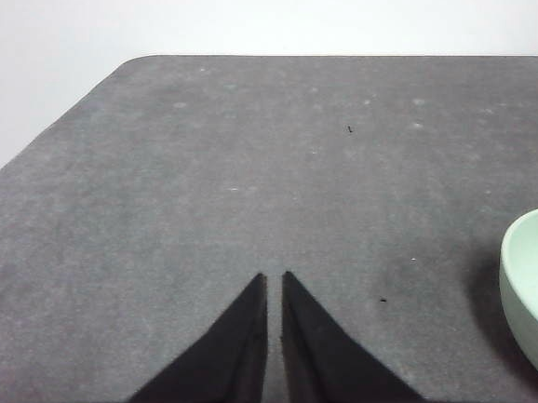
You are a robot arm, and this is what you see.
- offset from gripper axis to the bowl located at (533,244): right by 15 cm; down by 5 cm
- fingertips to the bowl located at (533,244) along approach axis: 12 cm
